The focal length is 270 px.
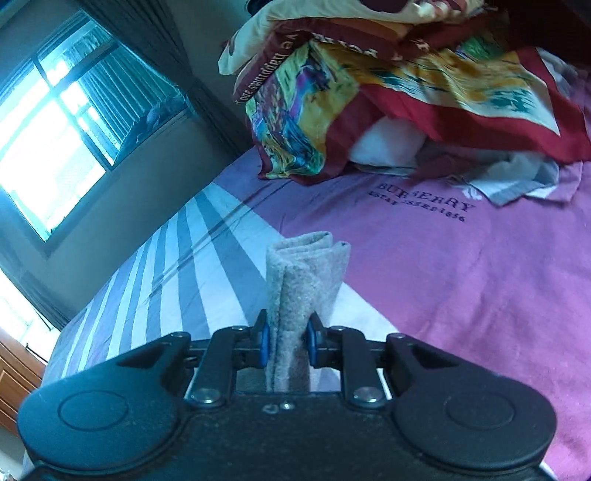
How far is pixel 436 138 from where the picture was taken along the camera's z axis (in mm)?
291

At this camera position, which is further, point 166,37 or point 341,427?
point 166,37

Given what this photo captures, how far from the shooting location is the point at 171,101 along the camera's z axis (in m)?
1.824

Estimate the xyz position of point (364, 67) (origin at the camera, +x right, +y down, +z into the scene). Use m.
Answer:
(0.097, -0.231, 0.285)

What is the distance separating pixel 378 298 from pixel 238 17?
68.81 inches

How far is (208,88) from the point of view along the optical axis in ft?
5.281

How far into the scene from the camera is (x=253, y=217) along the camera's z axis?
56.1cm

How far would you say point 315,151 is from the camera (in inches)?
19.33

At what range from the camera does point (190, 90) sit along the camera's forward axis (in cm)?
155.9

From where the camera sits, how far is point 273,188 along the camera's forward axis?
2.018 feet

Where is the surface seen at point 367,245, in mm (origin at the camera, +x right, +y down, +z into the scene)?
(90, -6, 306)

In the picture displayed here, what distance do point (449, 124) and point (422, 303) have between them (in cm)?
23.0

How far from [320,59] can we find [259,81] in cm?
24.3

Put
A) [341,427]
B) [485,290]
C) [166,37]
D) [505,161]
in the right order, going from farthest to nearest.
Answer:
1. [166,37]
2. [505,161]
3. [485,290]
4. [341,427]

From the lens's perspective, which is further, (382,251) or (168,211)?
(168,211)

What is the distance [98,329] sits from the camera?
0.698m

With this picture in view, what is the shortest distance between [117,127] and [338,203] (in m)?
2.171

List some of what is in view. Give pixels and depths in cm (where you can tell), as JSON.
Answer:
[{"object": "pants", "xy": [303, 281]}, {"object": "bedcover", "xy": [443, 281], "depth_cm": 21.3}]
